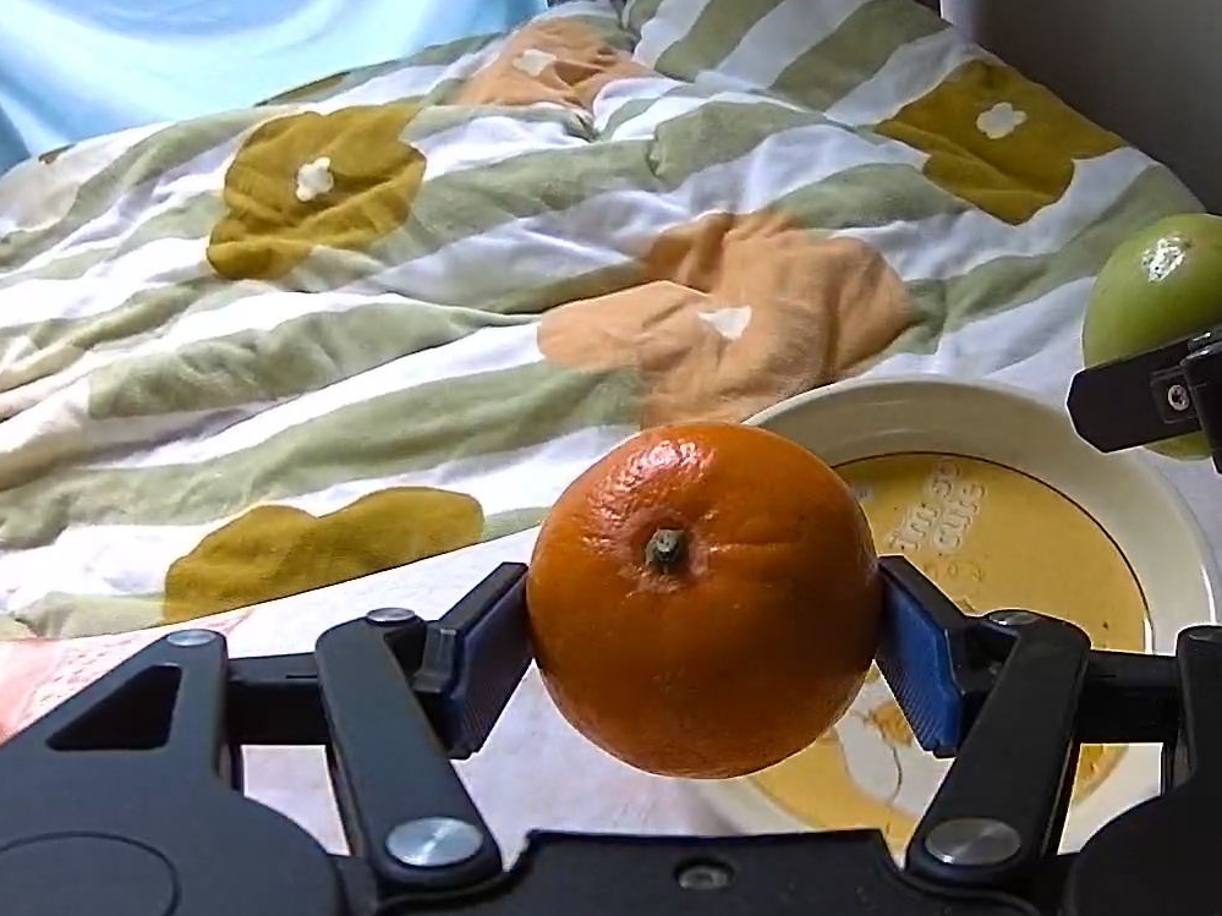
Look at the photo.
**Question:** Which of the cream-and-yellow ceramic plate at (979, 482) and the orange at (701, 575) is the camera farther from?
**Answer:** cream-and-yellow ceramic plate

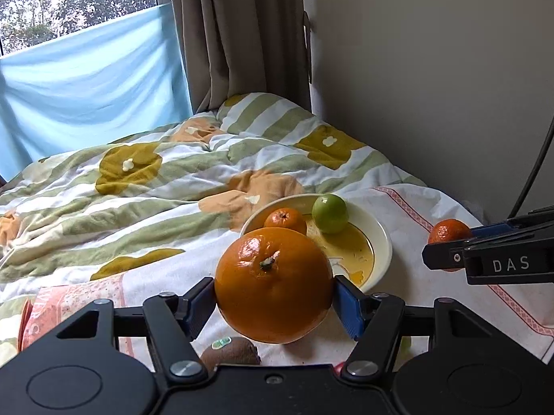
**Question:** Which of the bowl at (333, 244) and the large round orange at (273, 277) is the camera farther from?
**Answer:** bowl

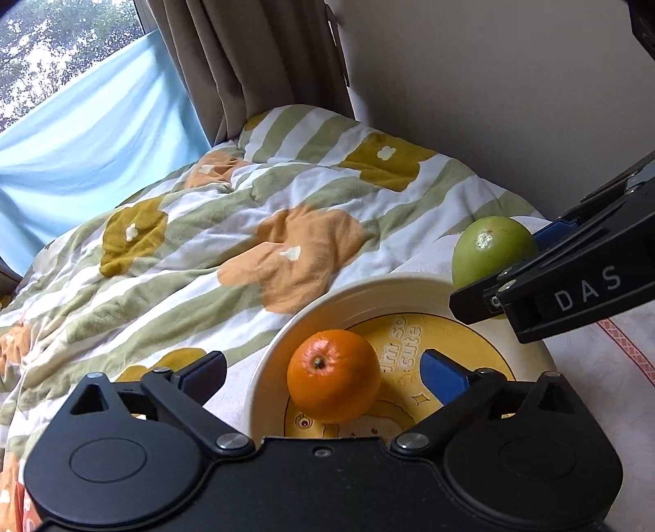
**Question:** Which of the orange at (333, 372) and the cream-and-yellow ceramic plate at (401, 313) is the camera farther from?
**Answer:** cream-and-yellow ceramic plate

